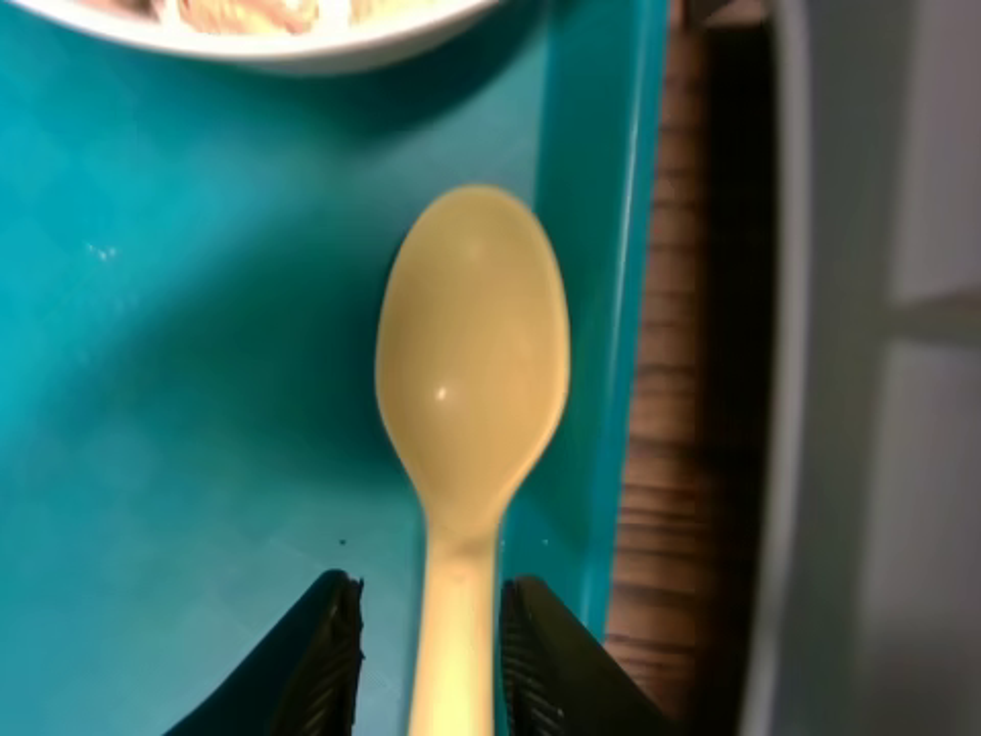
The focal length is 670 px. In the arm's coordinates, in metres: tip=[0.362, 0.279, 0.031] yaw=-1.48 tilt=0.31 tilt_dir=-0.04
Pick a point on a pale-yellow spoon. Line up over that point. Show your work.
Pale-yellow spoon: at (471, 366)
Where the gripper would land: (421, 541)
Offset right in the picture ≈ 0.007 m
Offset up in the picture ≈ 0.033 m
Picture right, in the arm's axes = (cos(yaw), sin(yaw)) = (cos(-1.48), sin(-1.48)) = (0.091, -0.996)
Picture up, in the arm's axes = (-sin(yaw), cos(yaw)) = (0.996, 0.091)
Move = offset right · picture right + offset up · picture up = 0.007 · (0.091, -0.996) + 0.033 · (0.996, 0.091) = (0.034, -0.004) m
Target = tip + move = (0.362, 0.279) + (0.034, -0.004) = (0.396, 0.275) m
Length of the move = √(0.034² + (-0.004)²) = 0.034 m
Lined up before the move (within 0.02 m)? 0.034 ≥ 0.02, so no
